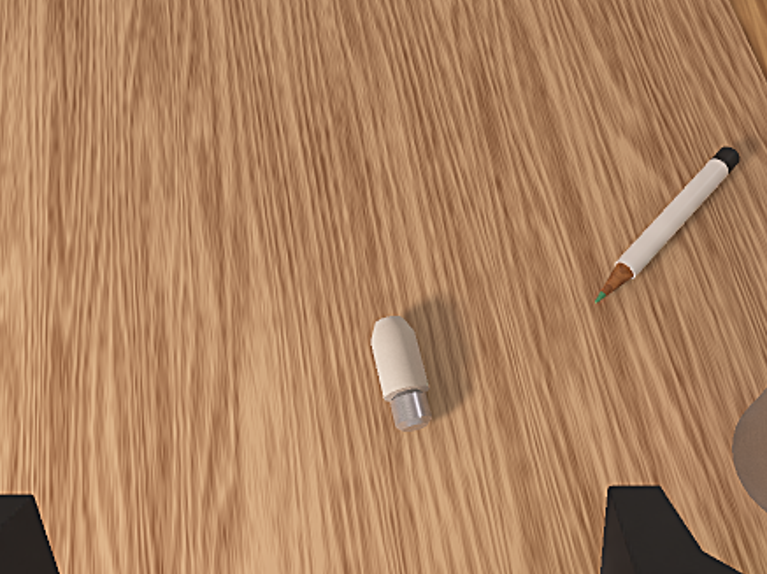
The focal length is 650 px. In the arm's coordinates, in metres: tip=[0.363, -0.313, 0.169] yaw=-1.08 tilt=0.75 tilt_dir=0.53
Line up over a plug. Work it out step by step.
Plug: at (401, 373)
Going straight down, the gripper lands at: (418, 552)
Gap right in the image ≈ -0.006 m
Gap up in the image ≈ 0.065 m
Image right, in the arm's axes = (cos(yaw), sin(yaw)) = (cos(-1.08), sin(-1.08)) = (0.471, -0.882)
Image up, in the arm's axes = (-sin(yaw), cos(yaw)) = (0.882, 0.471)
Move = gap right × image right + gap up × image up = -0.006 × (0.471, -0.882) + 0.065 × (0.882, 0.471) = (0.055, 0.036) m
New position = tip + move = (0.363, -0.313) + (0.055, 0.036) = (0.418, -0.277) m
Length of the move = √(0.055² + 0.036²) = 0.066 m
Lined up to begin with (within 0.02 m)? 0.066 ≥ 0.02, so no
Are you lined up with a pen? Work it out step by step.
Pen: at (671, 220)
Going straight down, the gripper lands at: (418, 552)
Gap right in the image ≈ 0.107 m
Gap up in the image ≈ 0.133 m
Image right, in the arm's axes = (cos(yaw), sin(yaw)) = (cos(-1.08), sin(-1.08)) = (0.471, -0.882)
Image up, in the arm's axes = (-sin(yaw), cos(yaw)) = (0.882, 0.471)
Move = gap right × image right + gap up × image up = 0.107 × (0.471, -0.882) + 0.133 × (0.882, 0.471) = (0.168, -0.032) m
New position = tip + move = (0.363, -0.313) + (0.168, -0.032) = (0.531, -0.345) m
Length of the move = √(0.168² + (-0.032)²) = 0.171 m
Lined up (within 0.02 m)? 0.171 ≥ 0.02, so no
